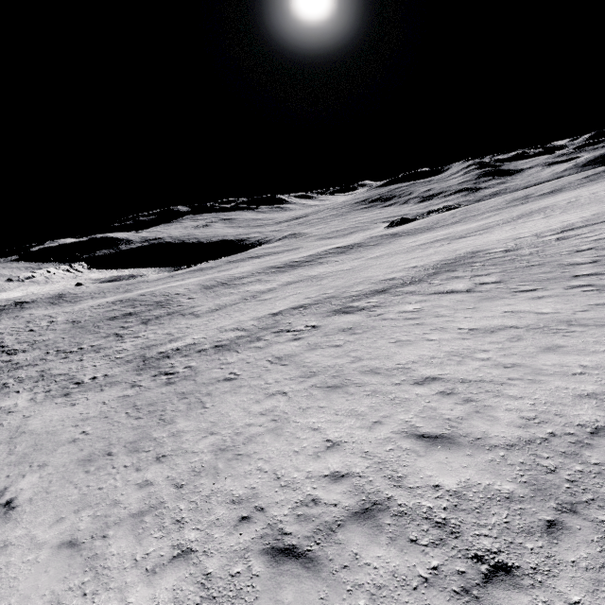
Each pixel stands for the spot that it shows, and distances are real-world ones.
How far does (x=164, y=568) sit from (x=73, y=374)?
23.2 metres

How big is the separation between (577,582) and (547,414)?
383 centimetres

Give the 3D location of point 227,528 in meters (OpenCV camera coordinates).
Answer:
(-1.64, 4.96, 6.62)

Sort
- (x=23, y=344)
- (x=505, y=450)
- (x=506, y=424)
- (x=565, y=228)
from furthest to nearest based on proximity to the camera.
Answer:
(x=23, y=344)
(x=565, y=228)
(x=506, y=424)
(x=505, y=450)

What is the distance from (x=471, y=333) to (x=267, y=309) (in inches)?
691

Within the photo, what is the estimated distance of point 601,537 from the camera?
185 inches

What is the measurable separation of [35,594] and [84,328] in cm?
3750

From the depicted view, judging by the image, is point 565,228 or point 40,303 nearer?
point 565,228

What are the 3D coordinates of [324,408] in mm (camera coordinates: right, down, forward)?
(730, 3496, 9945)

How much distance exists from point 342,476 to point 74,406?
1746 cm

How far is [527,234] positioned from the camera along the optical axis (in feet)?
85.7

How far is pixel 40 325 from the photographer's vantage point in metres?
41.2

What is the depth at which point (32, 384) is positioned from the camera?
23.7 m

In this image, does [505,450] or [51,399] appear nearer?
[505,450]

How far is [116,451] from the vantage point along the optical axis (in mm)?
11125

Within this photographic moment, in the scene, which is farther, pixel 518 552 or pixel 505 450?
pixel 505 450

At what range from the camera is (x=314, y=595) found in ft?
16.2

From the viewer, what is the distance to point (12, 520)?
29.8ft

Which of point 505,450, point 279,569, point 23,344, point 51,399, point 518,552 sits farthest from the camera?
point 23,344

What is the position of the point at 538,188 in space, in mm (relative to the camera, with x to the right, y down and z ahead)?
(43833, -21170, 56219)

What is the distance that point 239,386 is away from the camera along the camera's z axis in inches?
527

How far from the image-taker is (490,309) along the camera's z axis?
45.8ft

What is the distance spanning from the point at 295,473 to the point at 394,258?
30208 mm
